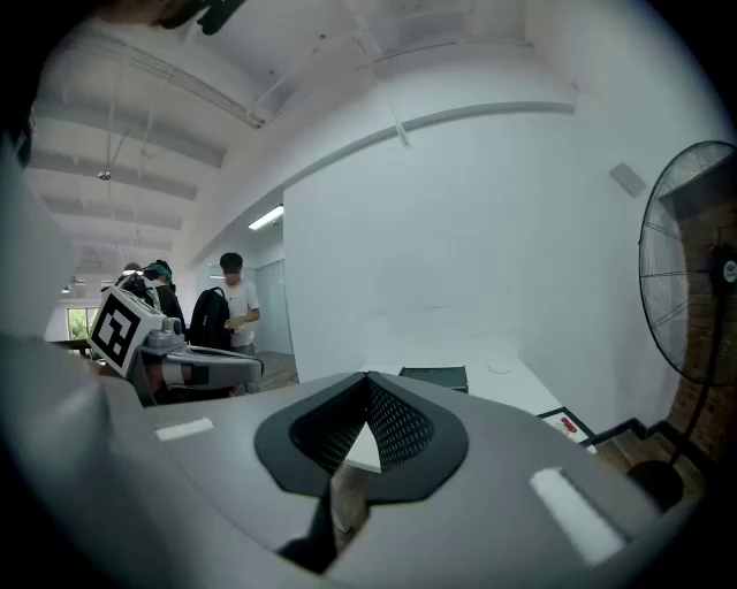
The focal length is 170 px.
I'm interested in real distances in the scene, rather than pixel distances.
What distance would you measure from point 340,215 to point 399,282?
0.554 m

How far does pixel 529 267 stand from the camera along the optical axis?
62.0cm

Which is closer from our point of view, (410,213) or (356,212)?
(410,213)

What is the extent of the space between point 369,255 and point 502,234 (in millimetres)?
677

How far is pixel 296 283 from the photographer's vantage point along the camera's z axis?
116.5cm

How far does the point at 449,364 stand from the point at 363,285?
1.977 feet

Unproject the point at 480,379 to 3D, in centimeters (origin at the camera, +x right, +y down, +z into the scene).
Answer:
(44.1, 34.9, 58.0)

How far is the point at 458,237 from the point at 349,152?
0.920m

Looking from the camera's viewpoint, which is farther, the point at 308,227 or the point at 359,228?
the point at 308,227

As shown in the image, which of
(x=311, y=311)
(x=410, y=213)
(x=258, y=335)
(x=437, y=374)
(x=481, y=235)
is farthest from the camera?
(x=258, y=335)

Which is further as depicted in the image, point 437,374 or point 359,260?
point 359,260

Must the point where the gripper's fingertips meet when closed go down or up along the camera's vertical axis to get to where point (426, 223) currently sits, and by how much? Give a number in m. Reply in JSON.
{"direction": "up", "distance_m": 0.390}

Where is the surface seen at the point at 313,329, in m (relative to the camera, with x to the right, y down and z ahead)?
(-0.368, 0.253, 1.102)

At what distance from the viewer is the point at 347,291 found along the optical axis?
0.996 metres

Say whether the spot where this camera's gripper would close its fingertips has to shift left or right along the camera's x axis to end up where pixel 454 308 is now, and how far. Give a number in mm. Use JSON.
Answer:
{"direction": "right", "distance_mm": 403}

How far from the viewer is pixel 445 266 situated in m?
0.780

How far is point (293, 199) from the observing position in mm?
1198

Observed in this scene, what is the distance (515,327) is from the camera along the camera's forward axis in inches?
25.44

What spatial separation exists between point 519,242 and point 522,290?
0.221 meters

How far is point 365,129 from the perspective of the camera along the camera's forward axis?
88.3 centimetres

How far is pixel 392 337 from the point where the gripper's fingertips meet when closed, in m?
0.813

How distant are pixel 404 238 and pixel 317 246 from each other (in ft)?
1.866

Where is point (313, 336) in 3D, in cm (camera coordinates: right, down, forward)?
(-36.9, 30.0, 110.2)

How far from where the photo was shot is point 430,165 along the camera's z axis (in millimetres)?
791

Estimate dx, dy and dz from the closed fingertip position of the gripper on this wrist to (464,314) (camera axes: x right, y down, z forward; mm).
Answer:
(447, 55, 638)

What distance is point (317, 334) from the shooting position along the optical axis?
109.0cm

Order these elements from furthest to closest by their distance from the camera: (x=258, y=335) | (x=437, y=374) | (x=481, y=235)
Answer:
(x=258, y=335)
(x=481, y=235)
(x=437, y=374)
